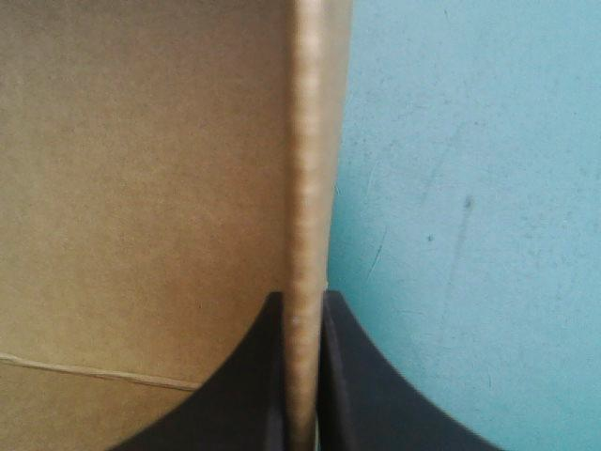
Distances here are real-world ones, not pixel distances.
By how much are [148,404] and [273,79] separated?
13.7 cm

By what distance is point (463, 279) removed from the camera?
32.9cm

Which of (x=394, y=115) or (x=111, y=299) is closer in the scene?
(x=111, y=299)

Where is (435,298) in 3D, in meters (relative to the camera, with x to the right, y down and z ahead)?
(0.096, 0.067, 0.329)

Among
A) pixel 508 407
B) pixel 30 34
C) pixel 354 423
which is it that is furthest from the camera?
pixel 508 407

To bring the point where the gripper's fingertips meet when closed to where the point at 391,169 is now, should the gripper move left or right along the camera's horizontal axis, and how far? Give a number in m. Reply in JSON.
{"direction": "right", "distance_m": 0.067}

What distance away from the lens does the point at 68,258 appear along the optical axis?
7.29 inches

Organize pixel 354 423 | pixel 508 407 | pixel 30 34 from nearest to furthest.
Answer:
pixel 354 423 → pixel 30 34 → pixel 508 407

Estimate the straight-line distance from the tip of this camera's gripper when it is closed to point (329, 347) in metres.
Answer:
0.032

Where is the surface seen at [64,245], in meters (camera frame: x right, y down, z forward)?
(-0.092, 0.017, 0.184)

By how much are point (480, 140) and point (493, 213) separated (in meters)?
0.054

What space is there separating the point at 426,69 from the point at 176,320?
0.864ft

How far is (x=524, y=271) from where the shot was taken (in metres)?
0.325

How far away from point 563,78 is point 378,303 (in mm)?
211

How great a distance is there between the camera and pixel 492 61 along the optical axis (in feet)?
1.134

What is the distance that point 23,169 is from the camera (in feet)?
0.576

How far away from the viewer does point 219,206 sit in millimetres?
172

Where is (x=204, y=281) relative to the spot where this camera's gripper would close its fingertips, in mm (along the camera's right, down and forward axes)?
(-38, -2, 60)

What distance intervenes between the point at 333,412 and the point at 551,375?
302 mm

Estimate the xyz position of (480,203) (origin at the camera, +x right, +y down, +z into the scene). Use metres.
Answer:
(0.130, 0.000, 0.334)

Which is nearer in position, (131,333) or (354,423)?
(354,423)

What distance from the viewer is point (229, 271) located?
18.0 cm

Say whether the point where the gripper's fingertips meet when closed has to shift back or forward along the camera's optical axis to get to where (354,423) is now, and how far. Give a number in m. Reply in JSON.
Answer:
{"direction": "back", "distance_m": 0.056}

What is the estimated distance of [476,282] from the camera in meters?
0.328

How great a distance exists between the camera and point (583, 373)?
0.313 metres

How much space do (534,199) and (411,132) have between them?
0.098 metres
